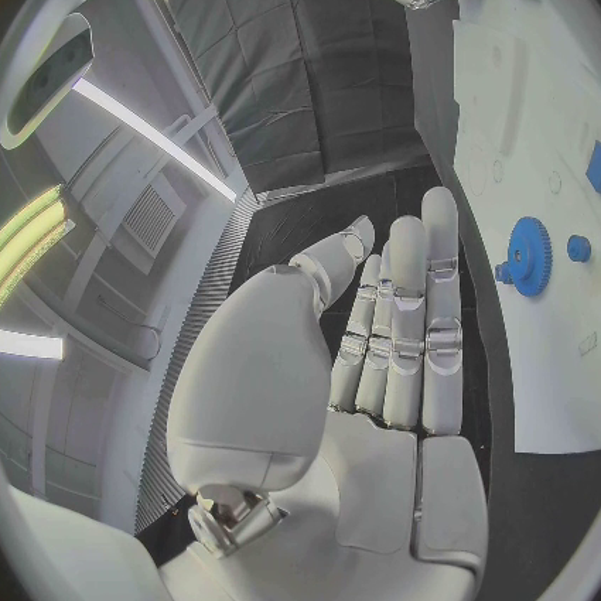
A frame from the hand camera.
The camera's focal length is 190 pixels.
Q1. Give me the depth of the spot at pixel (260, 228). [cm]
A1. 129.6

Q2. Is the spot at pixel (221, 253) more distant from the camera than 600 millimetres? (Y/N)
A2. Y

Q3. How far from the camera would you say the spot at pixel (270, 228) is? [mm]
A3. 1236

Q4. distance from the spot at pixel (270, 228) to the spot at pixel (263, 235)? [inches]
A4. 2.4

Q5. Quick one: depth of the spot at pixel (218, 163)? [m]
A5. 2.290

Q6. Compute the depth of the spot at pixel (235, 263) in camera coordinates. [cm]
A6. 128.8

